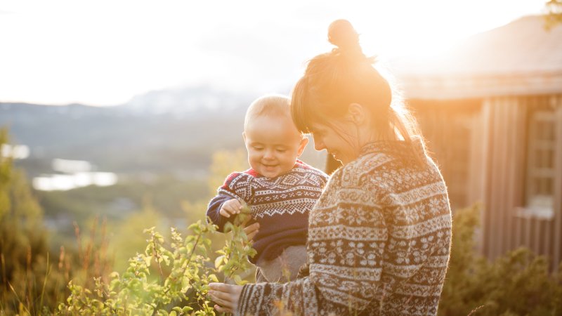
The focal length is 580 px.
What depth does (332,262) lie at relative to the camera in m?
1.80

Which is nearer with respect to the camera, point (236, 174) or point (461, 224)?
point (236, 174)

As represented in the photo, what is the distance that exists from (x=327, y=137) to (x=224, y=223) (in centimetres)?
65

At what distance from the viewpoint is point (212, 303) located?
95.3 inches

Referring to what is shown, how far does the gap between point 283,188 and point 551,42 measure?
8.73 m

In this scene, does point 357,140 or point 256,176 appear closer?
point 357,140

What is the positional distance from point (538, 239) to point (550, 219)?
1.20 feet

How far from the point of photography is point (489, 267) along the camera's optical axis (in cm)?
538

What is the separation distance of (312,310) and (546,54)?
28.6ft

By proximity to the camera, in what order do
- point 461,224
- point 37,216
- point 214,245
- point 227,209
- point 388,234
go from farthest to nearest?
point 37,216
point 214,245
point 461,224
point 227,209
point 388,234

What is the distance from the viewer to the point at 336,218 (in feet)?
5.92

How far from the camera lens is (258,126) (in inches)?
102

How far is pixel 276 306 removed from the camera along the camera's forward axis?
192 centimetres

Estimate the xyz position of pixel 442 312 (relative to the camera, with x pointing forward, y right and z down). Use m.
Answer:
(4.65, 1.28, 1.23)

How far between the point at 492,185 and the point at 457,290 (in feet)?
16.4

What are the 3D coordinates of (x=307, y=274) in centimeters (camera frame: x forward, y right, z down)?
(205, 9, 41)

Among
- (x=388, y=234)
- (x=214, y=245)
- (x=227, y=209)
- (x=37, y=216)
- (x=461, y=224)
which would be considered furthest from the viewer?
(x=37, y=216)

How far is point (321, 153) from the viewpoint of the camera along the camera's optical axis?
4867 mm

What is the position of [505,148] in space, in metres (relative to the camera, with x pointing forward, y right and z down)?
(9.29, 3.57, -0.15)

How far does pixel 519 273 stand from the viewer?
514 centimetres

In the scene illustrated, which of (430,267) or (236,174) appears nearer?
(430,267)

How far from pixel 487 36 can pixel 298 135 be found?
10.3 meters

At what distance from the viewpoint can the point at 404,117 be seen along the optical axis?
7.04ft
